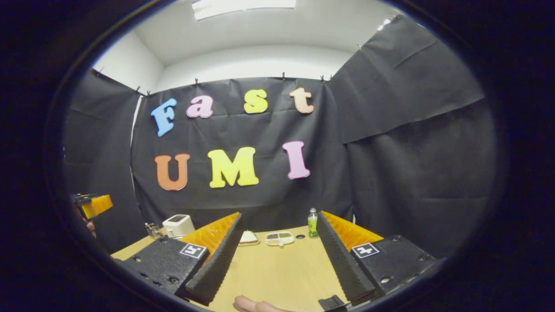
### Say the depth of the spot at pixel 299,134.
About 1.129 m

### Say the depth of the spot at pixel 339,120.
About 1.131 m

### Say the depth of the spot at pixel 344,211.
About 1.037 m

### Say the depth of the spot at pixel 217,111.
About 1.111 m

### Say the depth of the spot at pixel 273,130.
About 1.126 m

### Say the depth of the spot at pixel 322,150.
About 1.120 m

